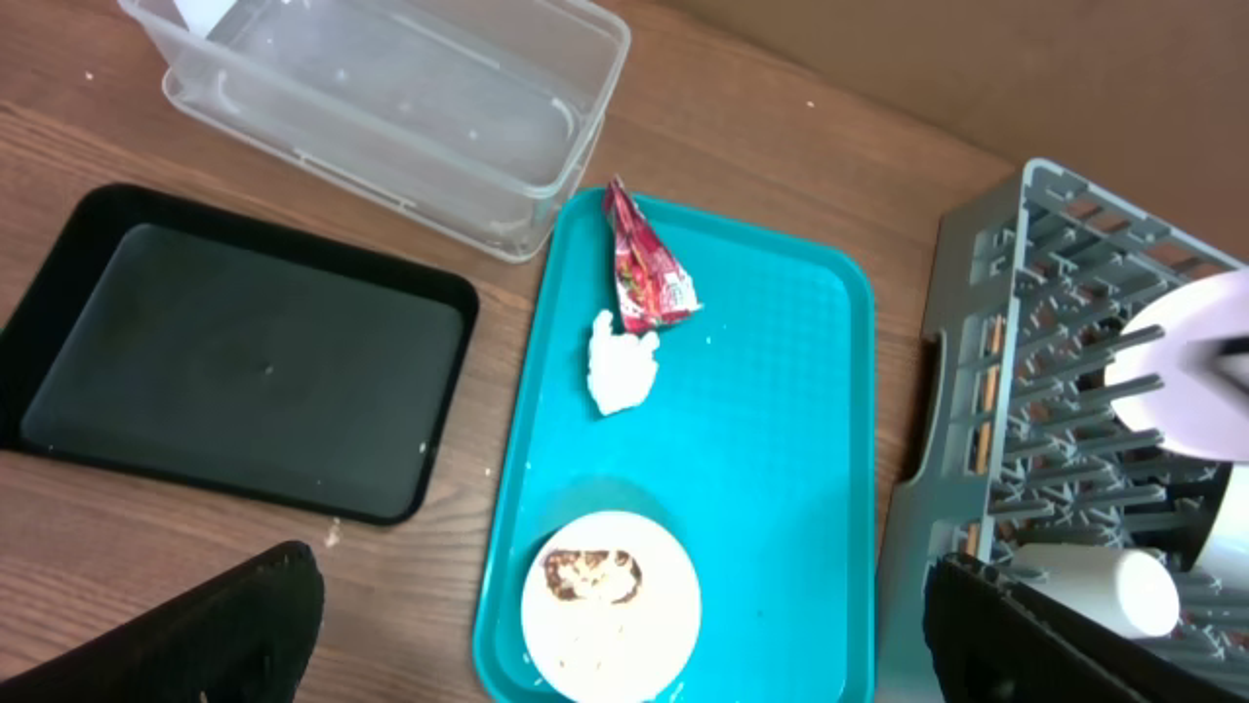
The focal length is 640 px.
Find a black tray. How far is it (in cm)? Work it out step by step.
Location: (231, 350)
Opposite edges: (195, 484), (266, 224)
Span in pixels = √((266 − 195)² + (484 − 224)²) = 270 px
True span ≈ 18.8 cm
Distance = focal length × true span / span in pixels = 640 × 18.8 / 270 = 44.6 cm
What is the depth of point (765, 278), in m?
0.585
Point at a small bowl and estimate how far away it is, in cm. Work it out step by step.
Location: (609, 645)
Opposite edges: (522, 607), (699, 607)
Span in pixels = 699 − 522 = 177 px
True span ≈ 12.3 cm
Distance = focal length × true span / span in pixels = 640 × 12.3 / 177 = 44.5 cm
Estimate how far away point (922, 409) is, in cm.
59.0
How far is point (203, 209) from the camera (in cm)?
45.0
